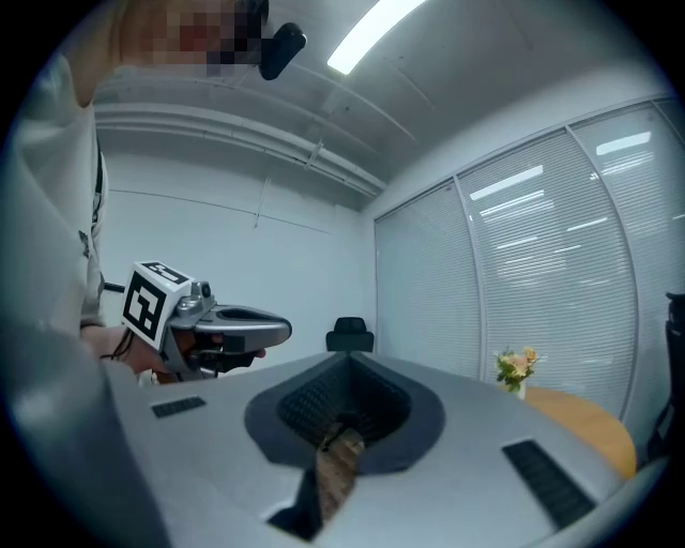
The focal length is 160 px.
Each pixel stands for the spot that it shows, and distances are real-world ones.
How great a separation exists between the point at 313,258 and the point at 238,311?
1548 millimetres

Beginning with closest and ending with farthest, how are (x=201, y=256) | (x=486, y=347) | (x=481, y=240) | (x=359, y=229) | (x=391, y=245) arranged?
(x=486, y=347), (x=481, y=240), (x=201, y=256), (x=391, y=245), (x=359, y=229)

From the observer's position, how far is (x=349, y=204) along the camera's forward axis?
2110mm

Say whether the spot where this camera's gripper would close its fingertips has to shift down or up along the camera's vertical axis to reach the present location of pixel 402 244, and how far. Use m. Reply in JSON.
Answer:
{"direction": "up", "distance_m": 0.331}

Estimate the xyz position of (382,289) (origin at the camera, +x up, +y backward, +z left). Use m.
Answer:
(-0.186, -1.712, -0.418)

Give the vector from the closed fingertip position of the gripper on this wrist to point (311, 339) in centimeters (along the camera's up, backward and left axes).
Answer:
(-62.5, -142.6, 31.3)

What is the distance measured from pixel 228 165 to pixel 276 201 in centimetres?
73.2

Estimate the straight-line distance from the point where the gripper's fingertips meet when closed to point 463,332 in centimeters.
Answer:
130.5

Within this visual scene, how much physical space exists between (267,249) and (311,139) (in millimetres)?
1634

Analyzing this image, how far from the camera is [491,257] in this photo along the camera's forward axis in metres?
0.870

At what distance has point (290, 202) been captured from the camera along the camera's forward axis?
1683 mm

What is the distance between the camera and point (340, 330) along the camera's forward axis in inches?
64.26

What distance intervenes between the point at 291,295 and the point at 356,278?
2.628 feet

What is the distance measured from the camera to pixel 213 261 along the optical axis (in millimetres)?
1208

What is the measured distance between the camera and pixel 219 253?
1.246 metres

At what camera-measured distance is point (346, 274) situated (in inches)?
73.89

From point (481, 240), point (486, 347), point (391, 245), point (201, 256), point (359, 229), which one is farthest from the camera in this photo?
point (359, 229)

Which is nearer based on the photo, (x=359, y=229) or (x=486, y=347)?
(x=486, y=347)

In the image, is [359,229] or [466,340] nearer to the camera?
[466,340]

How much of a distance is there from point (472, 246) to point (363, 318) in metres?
1.356

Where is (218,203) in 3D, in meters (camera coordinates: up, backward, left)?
(0.676, -1.289, 1.233)

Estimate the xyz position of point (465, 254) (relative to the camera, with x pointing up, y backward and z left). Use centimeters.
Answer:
(13.6, -104.4, -90.9)

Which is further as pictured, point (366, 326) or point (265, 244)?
point (366, 326)

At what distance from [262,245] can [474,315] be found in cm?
187.7

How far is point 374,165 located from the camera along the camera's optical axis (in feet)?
6.618

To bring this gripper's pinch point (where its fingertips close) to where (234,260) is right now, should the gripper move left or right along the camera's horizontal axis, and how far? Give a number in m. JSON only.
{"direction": "left", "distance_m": 0.987}

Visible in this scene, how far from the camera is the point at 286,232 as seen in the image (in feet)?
5.255
